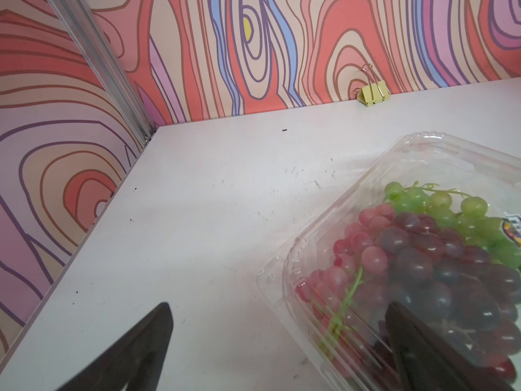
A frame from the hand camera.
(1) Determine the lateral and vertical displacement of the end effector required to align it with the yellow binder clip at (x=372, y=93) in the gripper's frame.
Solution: Right: 17.4 cm, up: 5.7 cm
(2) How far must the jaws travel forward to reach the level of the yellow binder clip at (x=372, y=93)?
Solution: 37.6 cm
